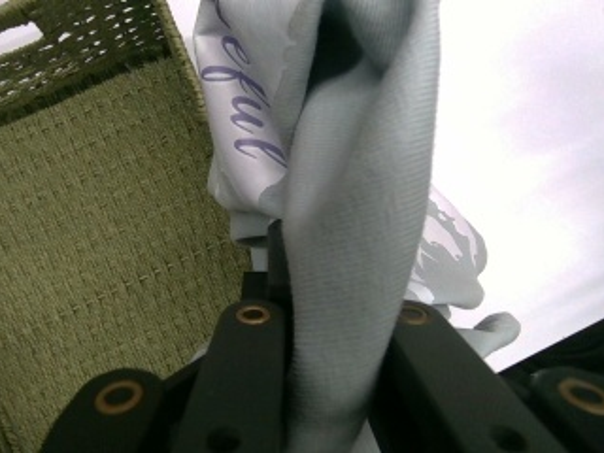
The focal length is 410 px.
<question>I need to know if the spot at pixel [404, 146] is closer than 2.9 cm to the camera. (yes/no)</question>
<answer>no</answer>
<question>In this picture, how far from the camera is the spot at pixel [355, 165], in centimeters? Just the number.</question>
<answer>6.9</answer>
<question>Measured from the camera, is the spot at pixel [263, 318] farther than the spot at pixel [155, 85]? (yes/no)</question>
<answer>no</answer>
